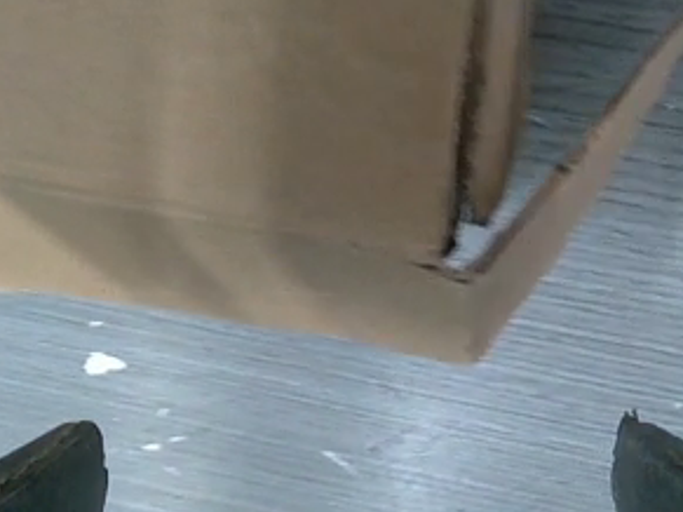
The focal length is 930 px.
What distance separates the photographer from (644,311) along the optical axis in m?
0.187

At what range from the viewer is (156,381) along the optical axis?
0.760ft

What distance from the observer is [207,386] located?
22.8cm

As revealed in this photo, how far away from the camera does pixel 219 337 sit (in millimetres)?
219

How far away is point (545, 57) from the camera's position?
0.165 meters

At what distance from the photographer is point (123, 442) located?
247 mm

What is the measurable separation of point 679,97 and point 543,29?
27 millimetres

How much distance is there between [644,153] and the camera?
170 mm

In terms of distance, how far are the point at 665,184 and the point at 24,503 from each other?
124 mm

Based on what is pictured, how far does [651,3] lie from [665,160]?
1.15 inches

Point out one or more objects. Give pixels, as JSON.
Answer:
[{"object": "box", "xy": [48, 10]}]

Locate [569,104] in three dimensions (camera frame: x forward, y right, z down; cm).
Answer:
(16.9, 4.1, -2.7)

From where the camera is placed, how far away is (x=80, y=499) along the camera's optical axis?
0.137 meters

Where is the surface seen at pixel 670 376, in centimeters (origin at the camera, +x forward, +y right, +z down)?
(19.4, 7.0, 2.6)
